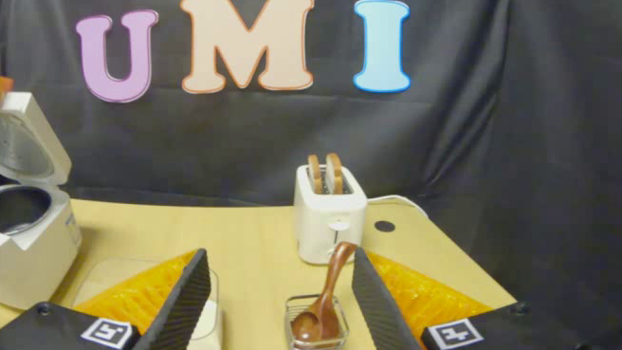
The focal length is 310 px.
Input: So how far away from us is the wooden spoon near (327, 301) in this picture? I need it in mm. Digits only.
Output: 380
Input: So how far away from us is pixel (211, 214) in this picture? I need it in mm. Digits only.
Output: 757
Input: So how far away from us is the white toaster near (330, 211) in this picture? I need it in mm. Digits only.
Output: 547
Input: So how far away from us is pixel (453, 236) in this picture? I need it in mm. Digits only.
Output: 1034
Input: So how far away from us is pixel (278, 53) in this picture? I need it in mm. Digits only.
Output: 759
Input: So how far away from us is pixel (206, 153) in this picture? I need it in mm. Digits only.
Output: 844
